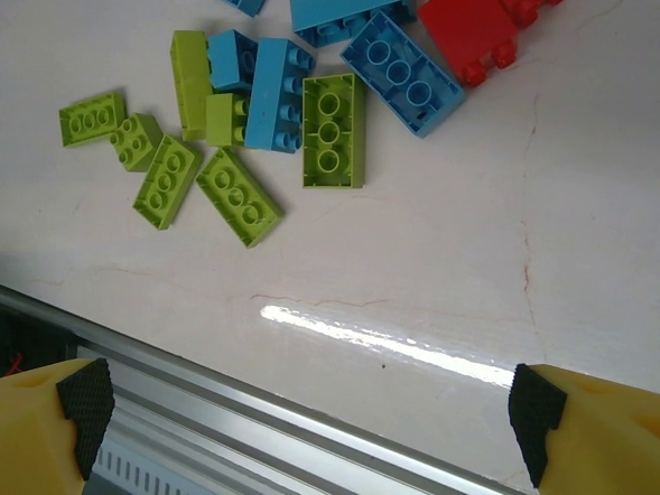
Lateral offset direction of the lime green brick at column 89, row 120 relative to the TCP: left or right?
left

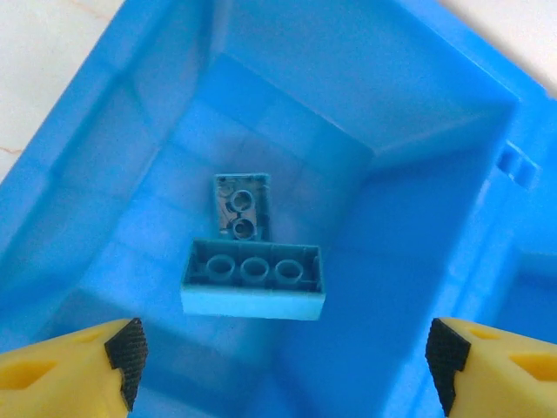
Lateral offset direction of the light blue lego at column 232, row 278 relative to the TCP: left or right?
left

